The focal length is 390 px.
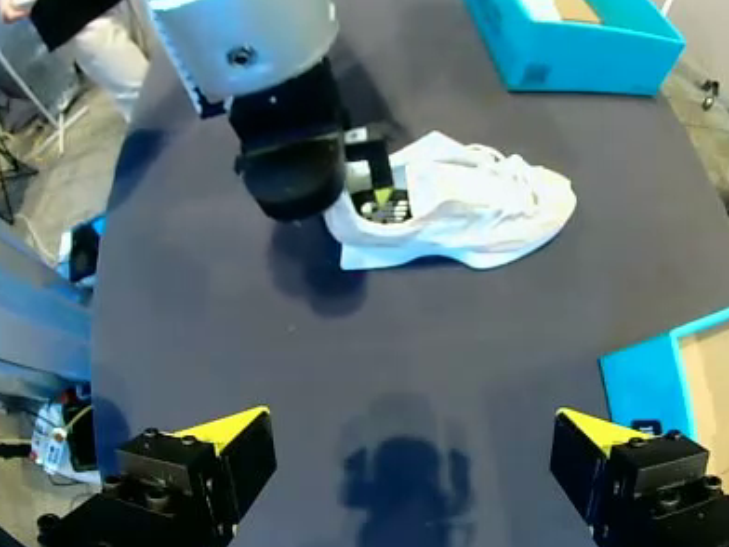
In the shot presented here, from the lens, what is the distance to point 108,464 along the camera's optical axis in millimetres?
387

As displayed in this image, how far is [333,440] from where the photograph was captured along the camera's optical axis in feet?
1.264

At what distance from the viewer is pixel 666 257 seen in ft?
1.357

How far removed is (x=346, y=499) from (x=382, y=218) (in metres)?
0.302

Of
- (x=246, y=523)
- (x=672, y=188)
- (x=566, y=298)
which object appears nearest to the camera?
(x=246, y=523)

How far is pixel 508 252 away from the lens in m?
0.417

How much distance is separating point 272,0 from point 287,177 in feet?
0.384

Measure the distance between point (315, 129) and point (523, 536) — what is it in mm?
436

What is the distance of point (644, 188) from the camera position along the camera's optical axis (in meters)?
0.451

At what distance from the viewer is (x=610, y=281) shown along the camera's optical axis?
1.352 ft

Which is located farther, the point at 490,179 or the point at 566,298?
the point at 566,298

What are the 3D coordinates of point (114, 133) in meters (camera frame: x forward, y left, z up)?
(1.644, 1.326, 0.713)

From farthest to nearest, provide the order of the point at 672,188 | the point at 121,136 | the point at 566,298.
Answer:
1. the point at 121,136
2. the point at 672,188
3. the point at 566,298

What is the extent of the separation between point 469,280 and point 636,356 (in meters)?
0.203

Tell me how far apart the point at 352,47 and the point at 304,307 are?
0.445 meters

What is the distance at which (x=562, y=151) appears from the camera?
0.481 meters

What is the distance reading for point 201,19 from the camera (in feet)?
0.489

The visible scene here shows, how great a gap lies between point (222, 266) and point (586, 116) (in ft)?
1.866

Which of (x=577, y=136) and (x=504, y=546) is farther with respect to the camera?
(x=577, y=136)

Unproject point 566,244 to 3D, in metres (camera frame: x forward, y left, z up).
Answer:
(0.434, -0.246, 0.036)

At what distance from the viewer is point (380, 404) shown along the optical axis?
394 millimetres

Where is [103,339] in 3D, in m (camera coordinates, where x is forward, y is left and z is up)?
(0.445, 0.362, -0.088)
